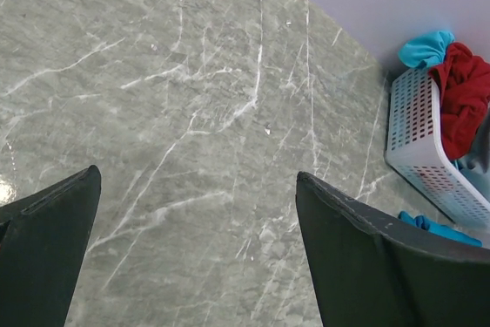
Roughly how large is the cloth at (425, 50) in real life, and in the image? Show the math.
True size: about 8.9 cm
Endpoints: (400, 59), (452, 42)
Size in pixels = sqrt((452 - 400)^2 + (59 - 42)^2) = 55 px
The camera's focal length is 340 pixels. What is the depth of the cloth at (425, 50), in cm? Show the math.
Depth = focal length * true size / size in pixels = 340 * 8.9 / 55 = 55.0 cm
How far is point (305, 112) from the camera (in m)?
0.50
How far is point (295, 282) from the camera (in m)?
0.40
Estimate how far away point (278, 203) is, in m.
0.42
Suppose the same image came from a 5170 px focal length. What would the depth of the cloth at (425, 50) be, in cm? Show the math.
Depth = focal length * true size / size in pixels = 5170 * 8.9 / 55 = 836.6 cm
